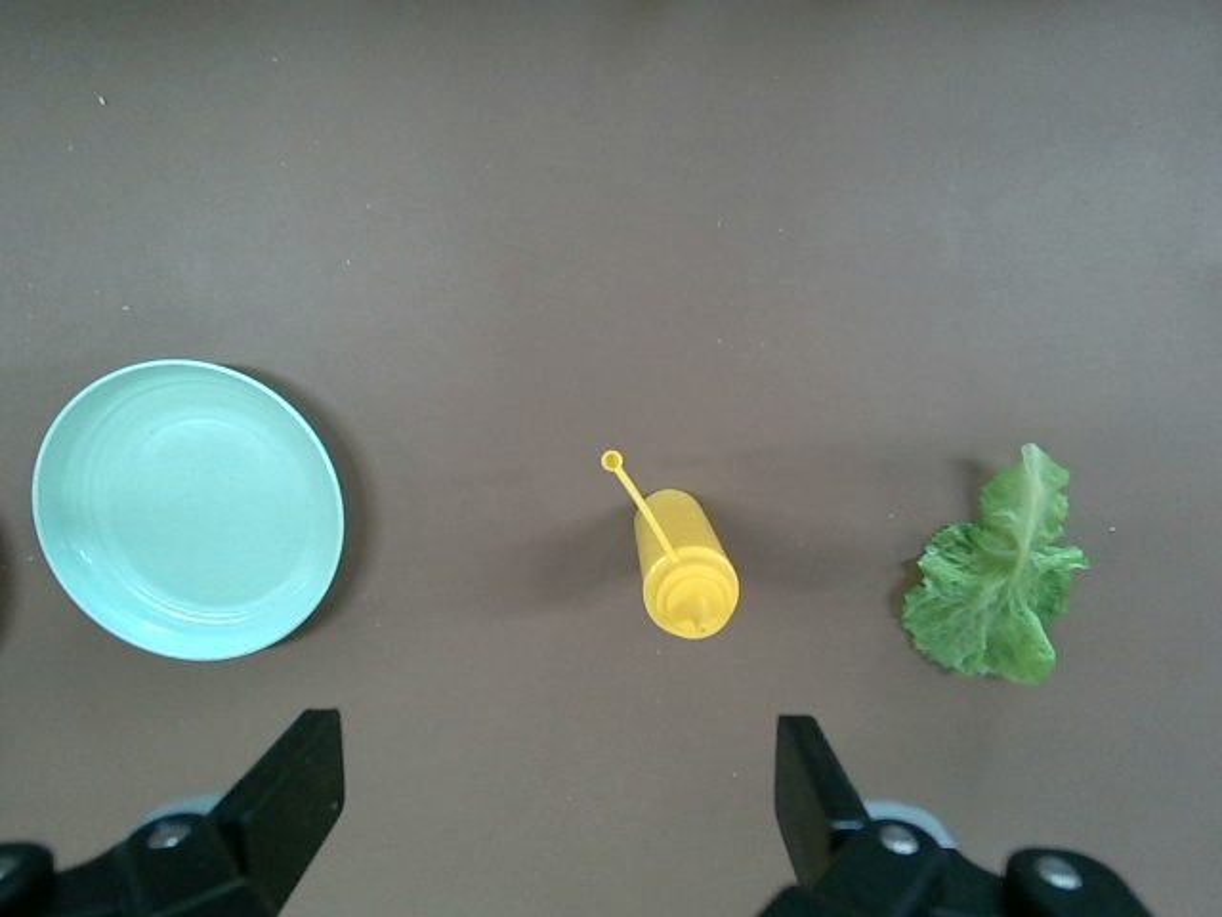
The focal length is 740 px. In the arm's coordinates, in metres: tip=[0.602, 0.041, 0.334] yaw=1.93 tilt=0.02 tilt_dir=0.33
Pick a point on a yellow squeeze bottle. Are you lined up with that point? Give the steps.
Yellow squeeze bottle: at (690, 574)
Going straight down, the gripper lands at: (595, 483)
Error right in the image ~ 0.048 m
Error up in the image ~ -0.020 m
Image right, in the arm's axes = (cos(yaw), sin(yaw)) = (cos(1.93), sin(1.93)) = (-0.352, 0.936)
Image up, in the arm's axes = (-sin(yaw), cos(yaw)) = (-0.936, -0.352)
Move = error right * image right + error up * image up = 0.048 * (-0.352, 0.936) + (-0.020) * (-0.936, -0.352) = (0.002, 0.052) m
Target = tip + move = (0.602, 0.041) + (0.002, 0.052) = (0.604, 0.093) m
Length of the move = sqrt(0.002**2 + 0.052**2) = 0.052 m
Lined up (within 0.02 m)? 0.052 >= 0.02, so no
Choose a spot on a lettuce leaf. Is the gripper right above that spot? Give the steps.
Lettuce leaf: at (995, 587)
Going straight down, the gripper lands at: (595, 483)
Error right in the image ~ 0.266 m
Error up in the image ~ -0.071 m
Image right, in the arm's axes = (cos(yaw), sin(yaw)) = (cos(1.93), sin(1.93)) = (-0.352, 0.936)
Image up, in the arm's axes = (-sin(yaw), cos(yaw)) = (-0.936, -0.352)
Move = error right * image right + error up * image up = 0.266 * (-0.352, 0.936) + (-0.071) * (-0.936, -0.352) = (-0.027, 0.274) m
Target = tip + move = (0.602, 0.041) + (-0.027, 0.274) = (0.575, 0.315) m
Length of the move = sqrt((-0.027)**2 + 0.274**2) = 0.275 m
Lined up (within 0.02 m)? 0.275 >= 0.02, so no
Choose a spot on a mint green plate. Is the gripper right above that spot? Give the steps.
Mint green plate: at (188, 505)
Going straight down, the gripper lands at: (595, 483)
Error right in the image ~ -0.273 m
Error up in the image ~ -0.011 m
Image right, in the arm's axes = (cos(yaw), sin(yaw)) = (cos(1.93), sin(1.93)) = (-0.352, 0.936)
Image up, in the arm's axes = (-sin(yaw), cos(yaw)) = (-0.936, -0.352)
Move = error right * image right + error up * image up = -0.273 * (-0.352, 0.936) + (-0.011) * (-0.936, -0.352) = (0.106, -0.252) m
Target = tip + move = (0.602, 0.041) + (0.106, -0.252) = (0.708, -0.211) m
Length of the move = sqrt(0.106**2 + (-0.252)**2) = 0.273 m
Lined up (within 0.02 m)? 0.273 >= 0.02, so no
